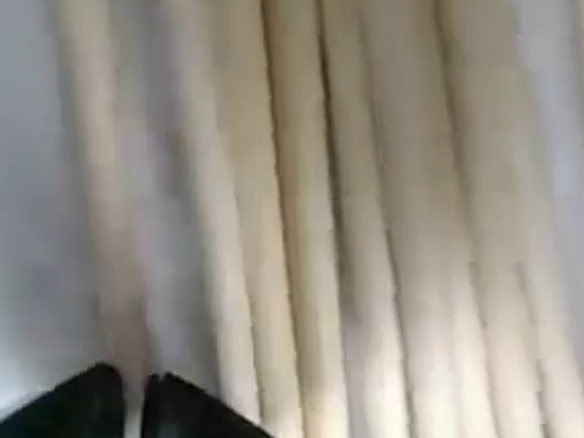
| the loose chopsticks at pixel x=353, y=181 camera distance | 139 millimetres |
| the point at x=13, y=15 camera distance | 129 millimetres |
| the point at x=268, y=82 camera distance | 133 millimetres |
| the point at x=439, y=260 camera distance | 144 millimetres |
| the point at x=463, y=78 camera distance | 138 millimetres |
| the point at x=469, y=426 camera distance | 151 millimetres |
